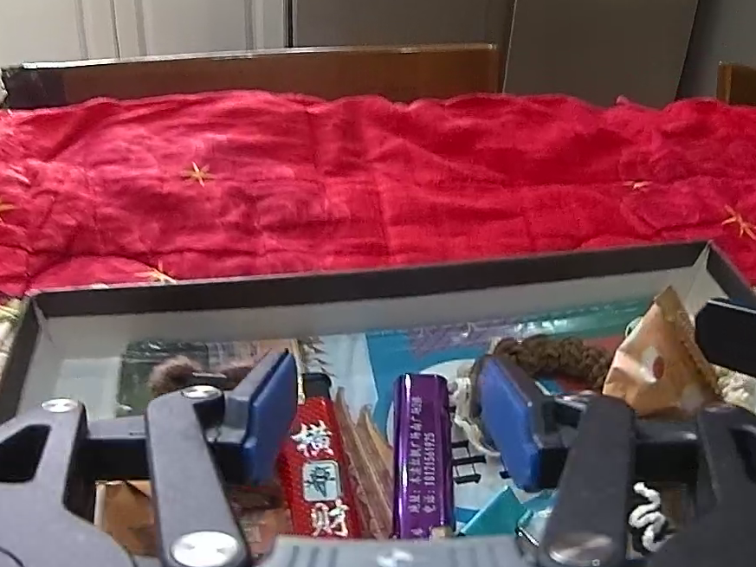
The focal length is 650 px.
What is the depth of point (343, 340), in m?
0.273
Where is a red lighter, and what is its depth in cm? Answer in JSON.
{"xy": [322, 478], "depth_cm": 20.7}
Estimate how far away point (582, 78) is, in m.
1.396
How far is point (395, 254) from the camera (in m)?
0.336
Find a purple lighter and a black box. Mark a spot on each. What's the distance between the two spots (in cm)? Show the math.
Purple lighter: pixel (423, 454), depth ≈ 22.1 cm
Black box: pixel (370, 285), depth ≈ 27.0 cm
Gap across the image ≈ 6.0 cm
Depth gap = 27.0 - 22.1 = 4.9 cm
Distance = √(gap across the image² + depth gap²) = √(6.0² + 4.9²) = 7.7 cm
